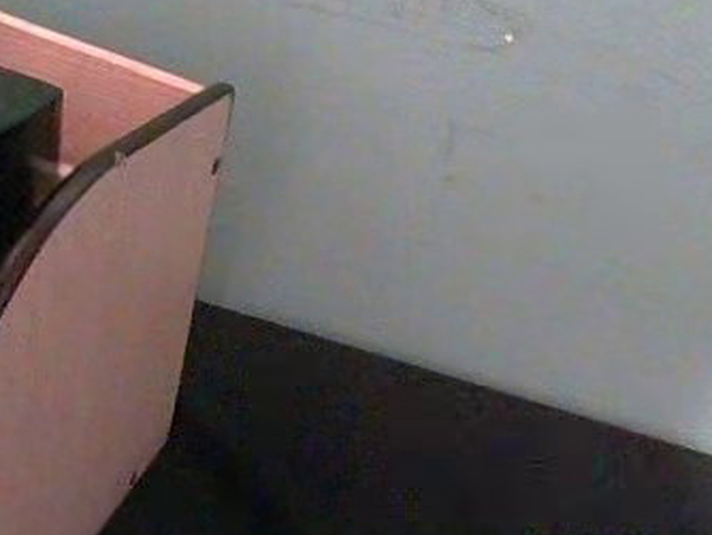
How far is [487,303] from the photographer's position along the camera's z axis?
0.385 m

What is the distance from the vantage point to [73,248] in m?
0.182

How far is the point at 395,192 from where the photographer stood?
0.368 m

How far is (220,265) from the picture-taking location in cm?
39.7

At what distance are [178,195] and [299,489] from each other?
0.418 feet

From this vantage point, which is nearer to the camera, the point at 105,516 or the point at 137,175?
the point at 137,175

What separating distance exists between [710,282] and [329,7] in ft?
0.653

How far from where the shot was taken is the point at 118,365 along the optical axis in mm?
233

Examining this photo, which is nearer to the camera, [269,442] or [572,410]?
[269,442]

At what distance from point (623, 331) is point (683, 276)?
0.120 feet

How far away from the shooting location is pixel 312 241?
385 mm

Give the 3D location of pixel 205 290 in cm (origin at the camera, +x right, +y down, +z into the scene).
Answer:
(-7.1, 1.2, 40.4)

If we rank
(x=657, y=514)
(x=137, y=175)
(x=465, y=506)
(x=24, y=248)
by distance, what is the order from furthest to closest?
(x=657, y=514) → (x=465, y=506) → (x=137, y=175) → (x=24, y=248)

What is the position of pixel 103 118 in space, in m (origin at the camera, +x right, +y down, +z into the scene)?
(-0.074, -0.043, 0.255)

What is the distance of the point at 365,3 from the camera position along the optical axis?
0.335 meters

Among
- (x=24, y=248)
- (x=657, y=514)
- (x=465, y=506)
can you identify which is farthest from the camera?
(x=657, y=514)

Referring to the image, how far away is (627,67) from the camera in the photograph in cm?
33.0

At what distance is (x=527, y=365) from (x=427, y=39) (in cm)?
15.7

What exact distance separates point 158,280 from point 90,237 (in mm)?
54

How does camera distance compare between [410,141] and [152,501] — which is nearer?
[152,501]

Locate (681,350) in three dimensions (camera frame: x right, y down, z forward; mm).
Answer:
(150, 39, 381)

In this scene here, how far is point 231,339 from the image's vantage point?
14.59 inches
